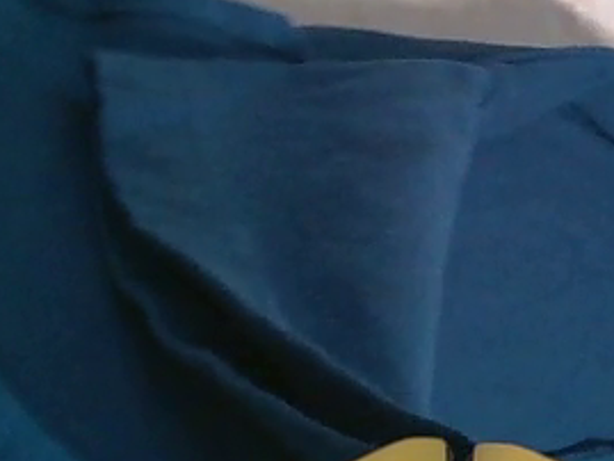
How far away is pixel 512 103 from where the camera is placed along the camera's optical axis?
0.324 m

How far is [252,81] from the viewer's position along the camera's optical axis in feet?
0.862

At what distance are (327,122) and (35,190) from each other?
80 millimetres

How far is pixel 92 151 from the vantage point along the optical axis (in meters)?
0.245

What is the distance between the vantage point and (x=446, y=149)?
0.266 metres

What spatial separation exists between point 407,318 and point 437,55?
98 mm

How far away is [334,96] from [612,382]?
0.642 feet

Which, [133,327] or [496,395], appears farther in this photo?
[496,395]

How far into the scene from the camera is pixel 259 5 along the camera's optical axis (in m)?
0.285

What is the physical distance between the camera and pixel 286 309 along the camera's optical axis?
245 mm

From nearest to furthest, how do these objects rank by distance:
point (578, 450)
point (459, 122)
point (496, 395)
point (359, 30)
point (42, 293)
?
point (42, 293) → point (459, 122) → point (359, 30) → point (496, 395) → point (578, 450)

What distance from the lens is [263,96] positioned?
10.30 inches

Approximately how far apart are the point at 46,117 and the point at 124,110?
0.062 ft

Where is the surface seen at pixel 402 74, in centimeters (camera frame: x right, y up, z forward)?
(2.9, 4.7, 26.9)

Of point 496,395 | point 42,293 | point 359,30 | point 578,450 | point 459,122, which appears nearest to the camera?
point 42,293

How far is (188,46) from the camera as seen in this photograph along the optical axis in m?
0.260

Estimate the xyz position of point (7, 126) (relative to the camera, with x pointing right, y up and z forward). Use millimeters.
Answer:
(-73, 26, 234)

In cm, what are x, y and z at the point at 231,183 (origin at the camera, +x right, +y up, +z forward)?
(-2.0, 1.3, 25.2)

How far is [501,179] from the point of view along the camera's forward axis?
1.108 ft

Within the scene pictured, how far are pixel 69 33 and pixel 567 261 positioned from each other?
0.704 feet

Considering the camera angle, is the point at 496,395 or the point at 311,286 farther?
the point at 496,395

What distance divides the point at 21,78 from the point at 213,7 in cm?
5.8

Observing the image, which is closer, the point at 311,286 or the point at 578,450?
the point at 311,286
